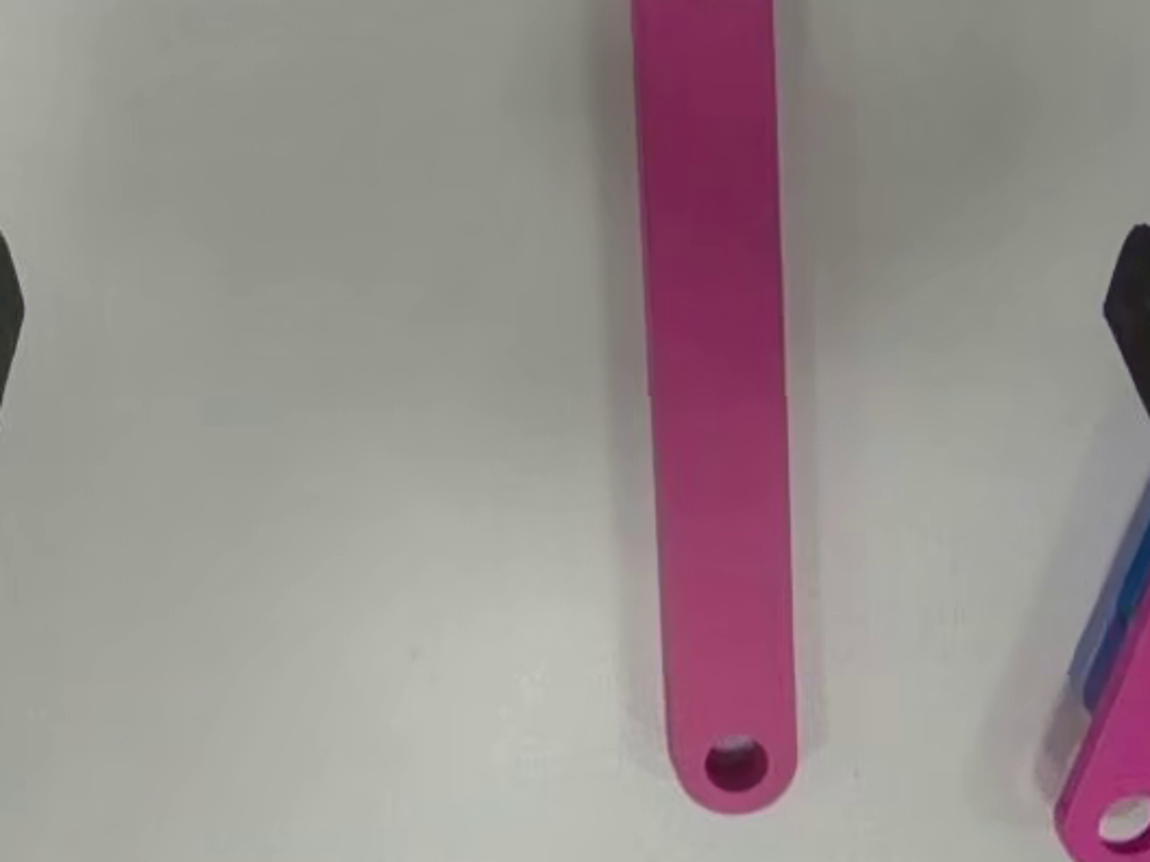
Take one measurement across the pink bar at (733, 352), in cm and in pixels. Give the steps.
Actual size ≈ 1.8 cm
Edges: (647, 356), (782, 351)
Size in pixels = sqrt((782 - 647)^2 + (356 - 351)^2) = 135 px
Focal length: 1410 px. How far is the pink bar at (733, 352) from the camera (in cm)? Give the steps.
Depth = focal length * actual size / size in pixels = 1410 * 1.8 / 135 = 18.8 cm
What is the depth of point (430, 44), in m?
0.186
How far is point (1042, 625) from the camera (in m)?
0.204
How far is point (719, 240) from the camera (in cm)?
18.6
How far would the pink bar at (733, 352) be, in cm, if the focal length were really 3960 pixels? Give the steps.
Depth = focal length * actual size / size in pixels = 3960 * 1.8 / 135 = 52.8 cm
